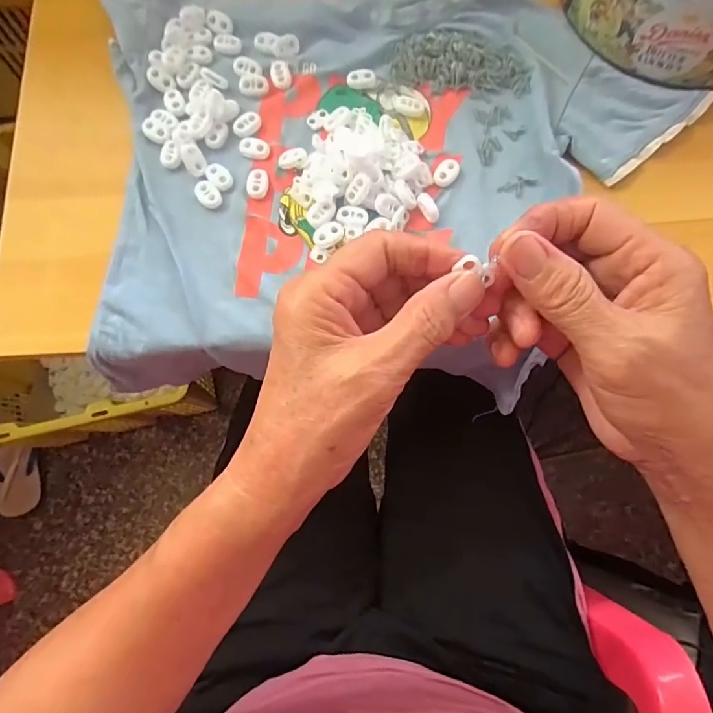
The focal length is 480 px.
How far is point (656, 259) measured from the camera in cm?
19.0

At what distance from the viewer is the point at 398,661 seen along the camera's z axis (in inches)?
14.13

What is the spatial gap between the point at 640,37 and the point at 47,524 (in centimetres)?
100.7

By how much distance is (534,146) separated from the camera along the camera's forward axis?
356 millimetres

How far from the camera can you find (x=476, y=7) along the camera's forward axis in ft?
1.25

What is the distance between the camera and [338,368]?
0.608ft

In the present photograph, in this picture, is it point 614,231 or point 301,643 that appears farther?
point 301,643

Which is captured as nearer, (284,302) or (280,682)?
(284,302)

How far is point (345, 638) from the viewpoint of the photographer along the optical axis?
37.8cm

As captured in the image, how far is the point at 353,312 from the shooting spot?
0.681ft

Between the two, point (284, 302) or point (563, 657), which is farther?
point (563, 657)

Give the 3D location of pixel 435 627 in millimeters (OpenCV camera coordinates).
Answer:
(63, 214, 376)

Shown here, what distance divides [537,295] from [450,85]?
0.25 metres

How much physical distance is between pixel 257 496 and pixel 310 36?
361 millimetres

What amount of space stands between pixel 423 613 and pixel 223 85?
44.5cm

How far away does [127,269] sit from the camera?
33.3 centimetres

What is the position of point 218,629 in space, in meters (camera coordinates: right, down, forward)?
(-0.067, 0.132, 0.230)

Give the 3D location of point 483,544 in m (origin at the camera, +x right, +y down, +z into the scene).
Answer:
(0.105, 0.156, 0.395)

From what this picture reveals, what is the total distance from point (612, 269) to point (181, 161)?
0.30 meters

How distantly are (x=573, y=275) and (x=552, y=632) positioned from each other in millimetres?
310

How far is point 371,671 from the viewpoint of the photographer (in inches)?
13.64
